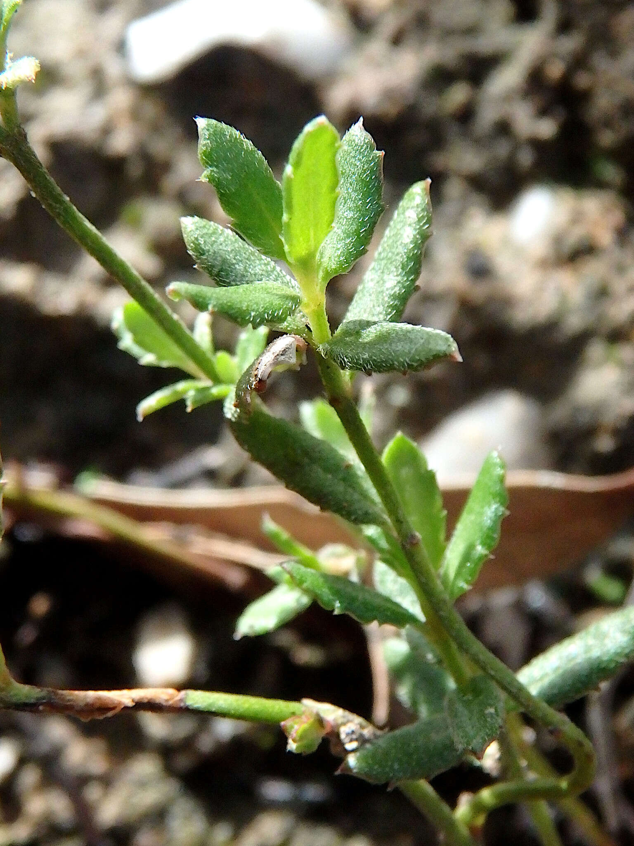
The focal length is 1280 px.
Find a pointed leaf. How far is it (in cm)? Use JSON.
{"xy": [298, 455], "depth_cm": 8.8}
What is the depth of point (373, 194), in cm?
8.0
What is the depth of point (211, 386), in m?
0.097
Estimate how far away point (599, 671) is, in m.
0.099
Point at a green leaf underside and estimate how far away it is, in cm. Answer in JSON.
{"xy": [353, 203], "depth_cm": 8.1}
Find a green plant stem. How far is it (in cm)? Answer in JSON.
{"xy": [443, 602], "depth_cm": 8.7}
